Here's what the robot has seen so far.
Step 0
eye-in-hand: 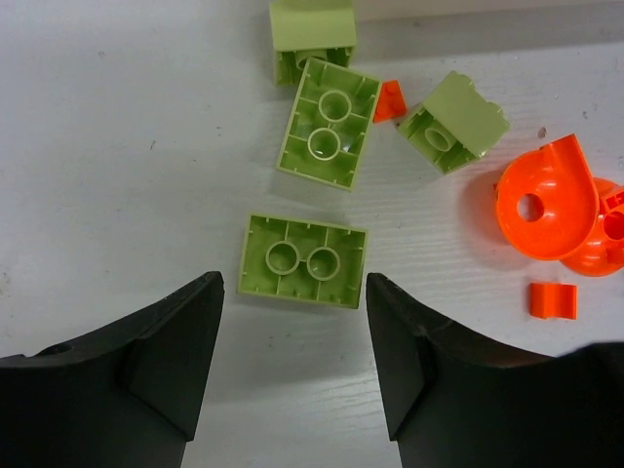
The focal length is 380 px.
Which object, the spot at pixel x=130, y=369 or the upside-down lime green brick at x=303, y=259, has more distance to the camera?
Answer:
The upside-down lime green brick at x=303, y=259, I'd say.
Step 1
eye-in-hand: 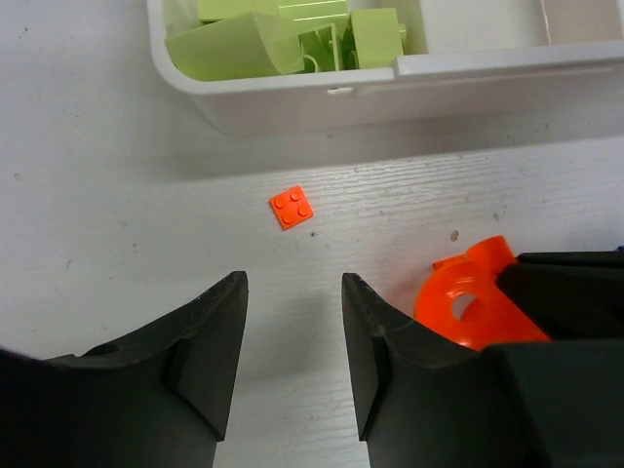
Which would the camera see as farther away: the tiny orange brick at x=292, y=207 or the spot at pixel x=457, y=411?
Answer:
The tiny orange brick at x=292, y=207 is deeper.
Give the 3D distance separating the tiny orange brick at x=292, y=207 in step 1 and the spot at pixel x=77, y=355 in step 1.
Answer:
That's roughly 4.5 inches.
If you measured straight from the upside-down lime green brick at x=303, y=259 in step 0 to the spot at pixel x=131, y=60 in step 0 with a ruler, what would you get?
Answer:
I get 4.6 inches.
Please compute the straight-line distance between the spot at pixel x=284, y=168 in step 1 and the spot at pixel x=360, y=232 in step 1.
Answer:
Around 1.9 inches, point to point.
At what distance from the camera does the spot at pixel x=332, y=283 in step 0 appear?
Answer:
5.9 inches from the camera.
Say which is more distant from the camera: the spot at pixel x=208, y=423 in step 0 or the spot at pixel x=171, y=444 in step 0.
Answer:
The farther one is the spot at pixel x=208, y=423 in step 0.
